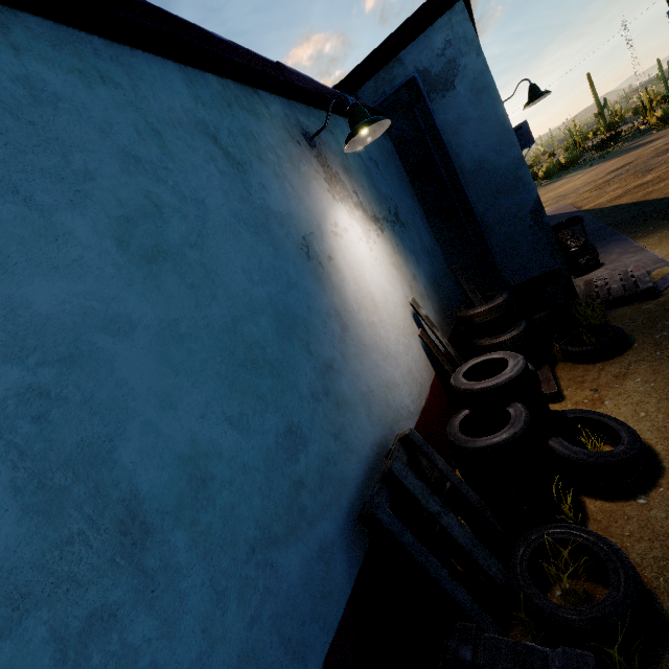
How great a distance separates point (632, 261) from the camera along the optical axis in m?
6.07

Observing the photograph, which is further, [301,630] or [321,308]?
[321,308]

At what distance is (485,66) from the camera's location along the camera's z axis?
15.5 ft

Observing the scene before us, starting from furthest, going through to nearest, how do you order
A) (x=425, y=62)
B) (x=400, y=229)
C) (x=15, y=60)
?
(x=425, y=62)
(x=400, y=229)
(x=15, y=60)

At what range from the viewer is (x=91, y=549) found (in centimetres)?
106

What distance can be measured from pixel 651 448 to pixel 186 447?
339cm

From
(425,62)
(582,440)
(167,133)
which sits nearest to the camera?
(167,133)

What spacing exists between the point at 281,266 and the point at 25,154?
131 centimetres

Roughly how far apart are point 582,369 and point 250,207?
13.6 ft

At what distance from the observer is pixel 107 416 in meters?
1.21

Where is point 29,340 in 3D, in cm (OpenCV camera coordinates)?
(-101, 2, 111)

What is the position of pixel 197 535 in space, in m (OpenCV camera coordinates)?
(-0.54, 0.79, 1.32)

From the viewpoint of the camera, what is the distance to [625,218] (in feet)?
29.1

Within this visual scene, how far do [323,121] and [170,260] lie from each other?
2854mm

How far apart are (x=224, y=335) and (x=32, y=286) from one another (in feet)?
2.48

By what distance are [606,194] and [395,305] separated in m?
14.6

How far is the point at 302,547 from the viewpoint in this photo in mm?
1690

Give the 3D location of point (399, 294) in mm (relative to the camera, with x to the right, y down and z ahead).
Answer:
(735, -453, 3766)

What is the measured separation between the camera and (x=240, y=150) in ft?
7.59

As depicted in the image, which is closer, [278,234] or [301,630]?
[301,630]

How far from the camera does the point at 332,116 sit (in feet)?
12.7

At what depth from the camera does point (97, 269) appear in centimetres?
134

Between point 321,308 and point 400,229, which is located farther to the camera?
point 400,229
